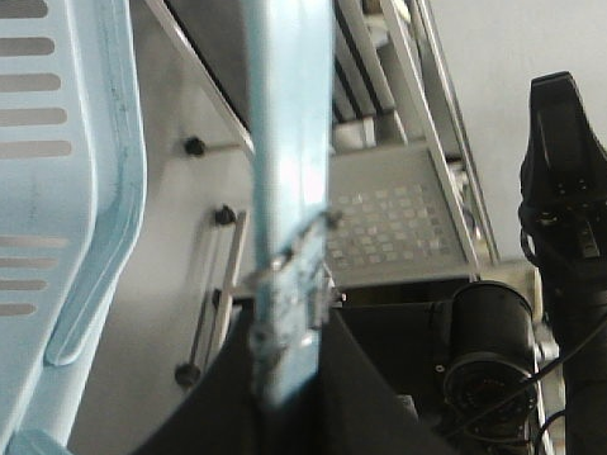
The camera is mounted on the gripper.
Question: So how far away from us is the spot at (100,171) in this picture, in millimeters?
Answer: 295 millimeters.

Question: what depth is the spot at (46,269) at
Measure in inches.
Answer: 11.1 inches.

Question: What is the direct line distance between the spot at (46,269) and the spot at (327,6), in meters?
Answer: 0.238 meters.

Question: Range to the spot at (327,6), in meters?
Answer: 0.081 meters.

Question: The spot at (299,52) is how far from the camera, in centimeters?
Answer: 7.8 centimeters.

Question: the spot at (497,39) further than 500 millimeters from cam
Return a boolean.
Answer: True

